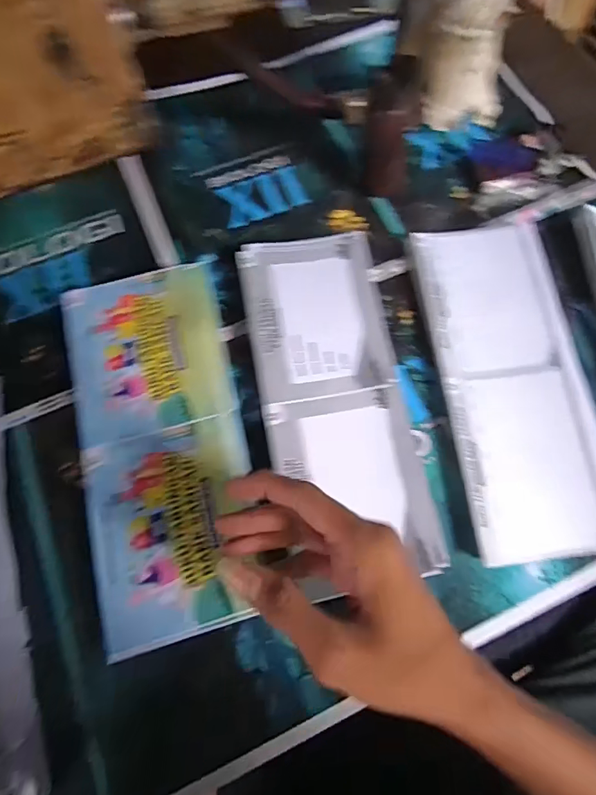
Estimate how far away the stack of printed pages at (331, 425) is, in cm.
39.1
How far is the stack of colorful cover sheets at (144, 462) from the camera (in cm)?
38.0
